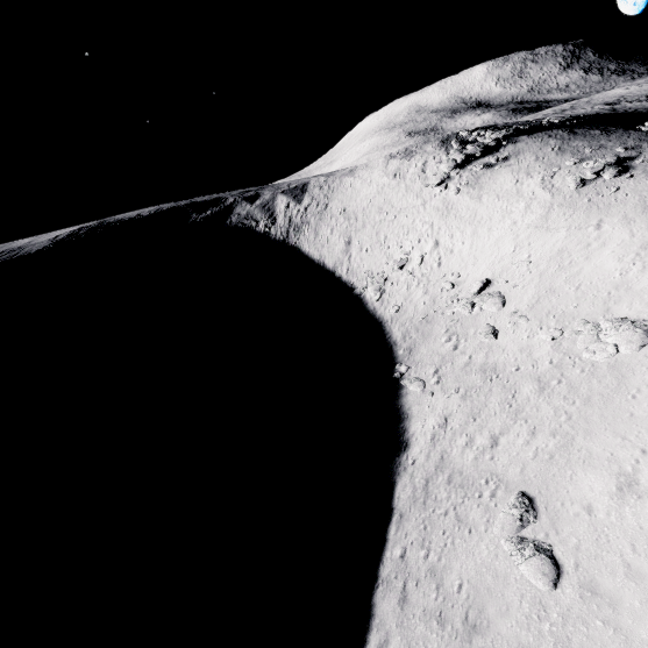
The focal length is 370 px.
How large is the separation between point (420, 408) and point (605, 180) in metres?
22.8

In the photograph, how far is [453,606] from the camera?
10094mm

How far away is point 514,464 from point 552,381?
5.11 meters

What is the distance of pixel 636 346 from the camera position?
15.2 metres

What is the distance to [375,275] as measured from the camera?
3509 cm

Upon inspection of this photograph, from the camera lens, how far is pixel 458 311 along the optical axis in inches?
1034

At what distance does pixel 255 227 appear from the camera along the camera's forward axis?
4731 cm

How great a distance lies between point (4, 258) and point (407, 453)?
174 feet

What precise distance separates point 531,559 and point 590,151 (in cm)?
3383

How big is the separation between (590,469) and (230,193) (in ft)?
200

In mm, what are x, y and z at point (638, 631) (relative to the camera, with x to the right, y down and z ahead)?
(6831, 6655, 7671)

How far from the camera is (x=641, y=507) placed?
1001cm

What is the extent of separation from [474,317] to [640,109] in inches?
1837

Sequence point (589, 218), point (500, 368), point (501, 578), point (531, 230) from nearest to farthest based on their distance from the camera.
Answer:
point (501, 578) → point (500, 368) → point (589, 218) → point (531, 230)

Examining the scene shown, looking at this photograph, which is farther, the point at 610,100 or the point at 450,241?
the point at 610,100

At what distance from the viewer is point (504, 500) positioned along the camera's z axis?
12.6 meters

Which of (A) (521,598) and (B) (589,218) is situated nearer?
(A) (521,598)

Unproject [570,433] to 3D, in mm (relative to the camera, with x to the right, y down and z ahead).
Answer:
(9411, 4151, 13681)

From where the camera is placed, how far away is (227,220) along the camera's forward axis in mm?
49188

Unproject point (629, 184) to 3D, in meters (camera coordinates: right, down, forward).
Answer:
(21.42, -9.74, 25.25)

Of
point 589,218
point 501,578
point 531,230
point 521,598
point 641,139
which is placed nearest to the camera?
point 521,598

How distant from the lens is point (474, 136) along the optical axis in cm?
3948

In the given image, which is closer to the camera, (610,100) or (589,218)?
(589,218)
